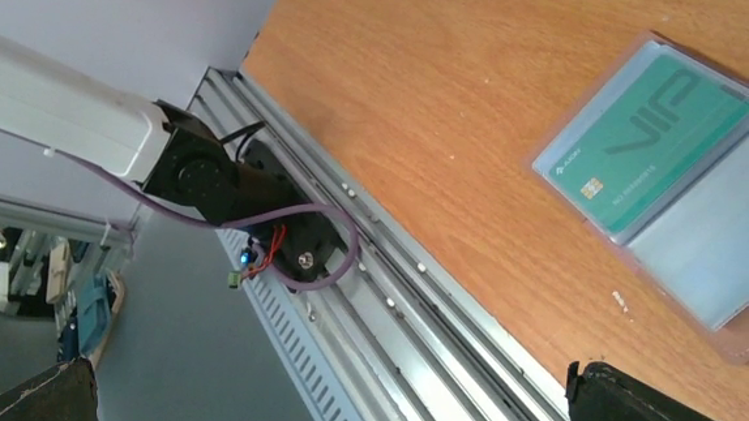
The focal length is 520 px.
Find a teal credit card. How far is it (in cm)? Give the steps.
Pixel: (668, 114)
Opposite edges: (601, 90), (692, 181)
Apparent span = √((692 − 601)² + (181 − 90)²) = 129 px
Physical span ≈ 7.2 cm
Depth = focal length × physical span ÷ apparent span = 520 × 7.2 ÷ 129 = 29.0 cm
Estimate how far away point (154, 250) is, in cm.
72.2
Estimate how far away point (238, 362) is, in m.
0.510
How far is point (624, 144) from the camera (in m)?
0.279
